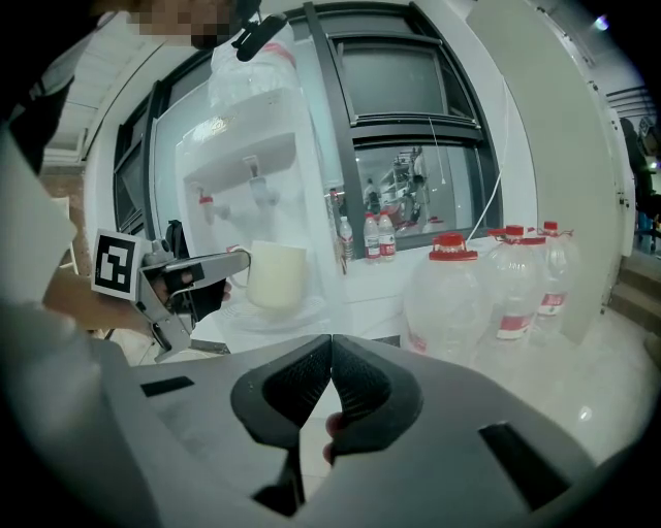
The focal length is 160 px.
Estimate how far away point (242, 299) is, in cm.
27.4
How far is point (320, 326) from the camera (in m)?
0.282
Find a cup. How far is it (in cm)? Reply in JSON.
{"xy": [276, 273], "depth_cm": 22.1}
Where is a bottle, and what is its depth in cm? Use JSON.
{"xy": [386, 231], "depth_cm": 64.8}
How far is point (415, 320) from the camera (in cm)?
39.9
